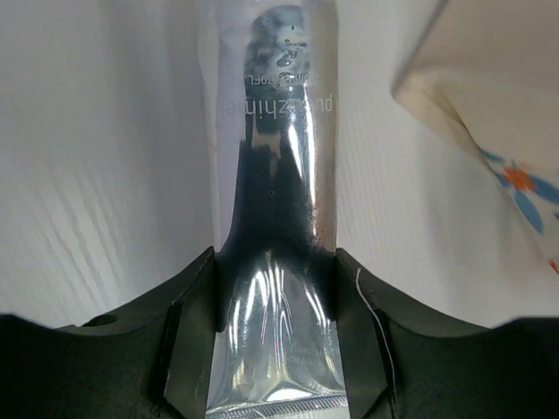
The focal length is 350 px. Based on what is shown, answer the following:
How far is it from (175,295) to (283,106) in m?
0.063

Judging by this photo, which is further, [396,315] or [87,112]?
[87,112]

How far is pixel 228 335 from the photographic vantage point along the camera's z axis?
4.70 inches

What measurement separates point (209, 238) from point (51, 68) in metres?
0.095

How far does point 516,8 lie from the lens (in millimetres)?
151

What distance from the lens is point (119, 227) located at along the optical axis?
0.512ft

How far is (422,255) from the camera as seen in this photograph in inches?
8.64

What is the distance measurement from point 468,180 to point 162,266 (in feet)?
0.613

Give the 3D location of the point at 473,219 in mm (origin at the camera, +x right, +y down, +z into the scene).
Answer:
(128, 6, 226)

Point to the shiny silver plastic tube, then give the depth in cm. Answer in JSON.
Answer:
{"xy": [274, 128], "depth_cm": 10.9}

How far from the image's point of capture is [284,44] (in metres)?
0.104

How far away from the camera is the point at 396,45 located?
0.580ft

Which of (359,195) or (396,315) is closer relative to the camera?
(396,315)

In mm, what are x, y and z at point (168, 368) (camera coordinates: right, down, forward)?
(-23, 34, 73)

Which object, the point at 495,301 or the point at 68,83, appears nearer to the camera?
the point at 68,83

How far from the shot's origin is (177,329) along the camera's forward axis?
8.0 cm

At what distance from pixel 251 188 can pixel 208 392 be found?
0.233ft

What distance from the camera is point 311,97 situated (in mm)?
110
